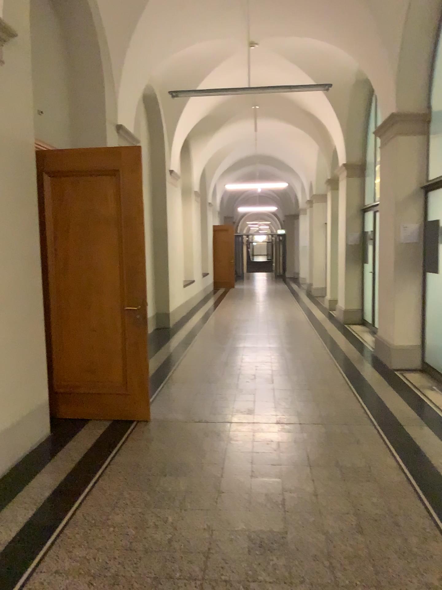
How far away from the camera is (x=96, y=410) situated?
4.36 meters

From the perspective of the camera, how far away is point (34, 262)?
3760mm

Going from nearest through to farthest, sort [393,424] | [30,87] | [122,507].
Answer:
[122,507], [30,87], [393,424]

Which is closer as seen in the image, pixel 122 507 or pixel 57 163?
pixel 122 507

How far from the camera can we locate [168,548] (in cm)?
248

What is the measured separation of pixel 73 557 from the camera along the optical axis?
2.41 meters

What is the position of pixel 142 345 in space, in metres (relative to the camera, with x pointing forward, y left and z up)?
(4.27, 0.69, -0.46)

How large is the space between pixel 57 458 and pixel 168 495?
1021mm

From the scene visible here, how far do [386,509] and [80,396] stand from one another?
8.91 ft

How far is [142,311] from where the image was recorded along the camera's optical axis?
428cm

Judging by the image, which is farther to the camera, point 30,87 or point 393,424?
point 393,424

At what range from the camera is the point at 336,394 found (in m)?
4.86

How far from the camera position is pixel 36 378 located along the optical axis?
380 centimetres

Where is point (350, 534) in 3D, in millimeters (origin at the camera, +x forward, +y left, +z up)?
(2580, -673, -1268)

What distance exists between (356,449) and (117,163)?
2.97 meters

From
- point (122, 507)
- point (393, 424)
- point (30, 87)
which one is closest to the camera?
point (122, 507)

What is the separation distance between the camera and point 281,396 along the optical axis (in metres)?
4.85

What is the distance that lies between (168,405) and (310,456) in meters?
1.65

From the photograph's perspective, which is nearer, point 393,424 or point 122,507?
point 122,507

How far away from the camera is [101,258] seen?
13.9 feet

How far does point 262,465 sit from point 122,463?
0.98m

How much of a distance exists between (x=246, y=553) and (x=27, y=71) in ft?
11.4

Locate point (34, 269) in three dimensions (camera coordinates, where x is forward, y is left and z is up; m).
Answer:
(3.76, 1.44, 0.18)
